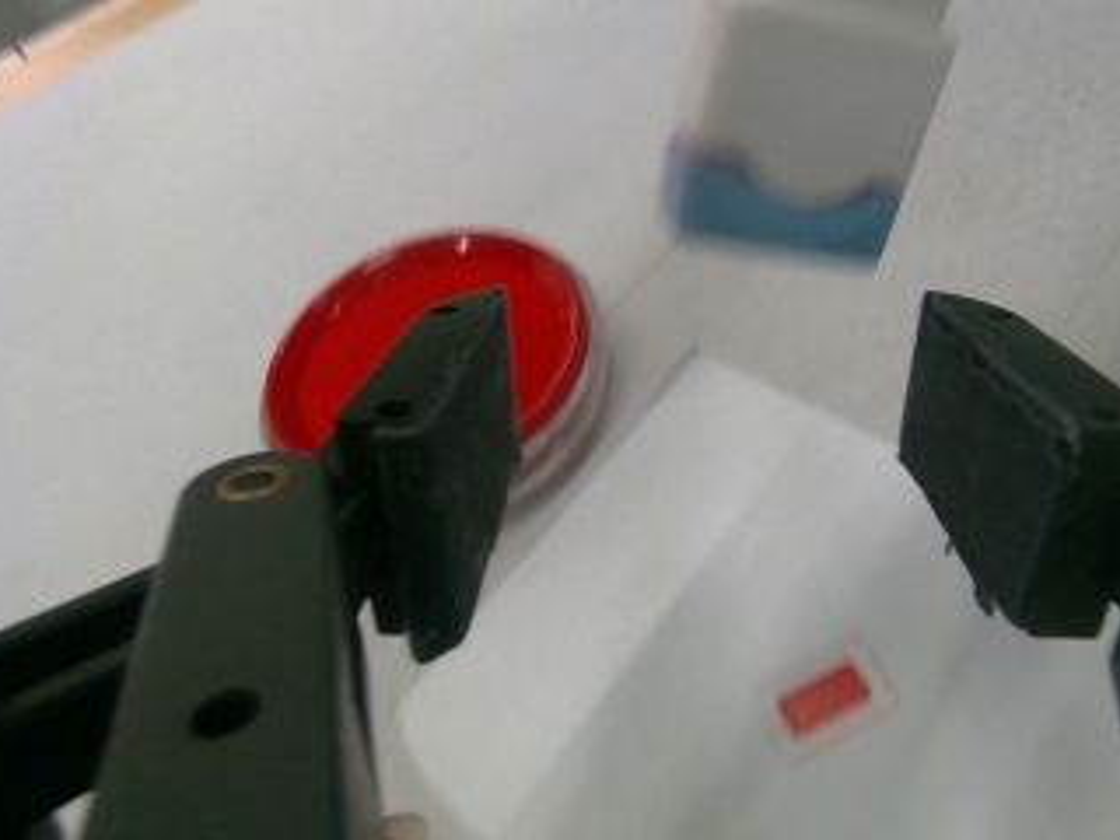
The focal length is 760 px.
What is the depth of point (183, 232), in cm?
24.0
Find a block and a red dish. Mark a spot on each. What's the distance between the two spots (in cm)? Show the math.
Block: at (806, 120), depth ≈ 9.9 cm
Red dish: at (446, 271), depth ≈ 19.1 cm
Difference in the image plane ≈ 7.3 cm
Depth difference = 19.1 - 9.9 = 9.2 cm
Total distance = sqrt(difference in the image plane^2 + depth difference^2) = sqrt(7.3^2 + 9.2^2) = 11.7 cm
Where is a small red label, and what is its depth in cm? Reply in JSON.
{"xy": [824, 698], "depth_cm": 13.1}
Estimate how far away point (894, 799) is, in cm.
12.0
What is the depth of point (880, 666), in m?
0.132
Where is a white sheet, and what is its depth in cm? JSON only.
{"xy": [708, 579], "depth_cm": 14.7}
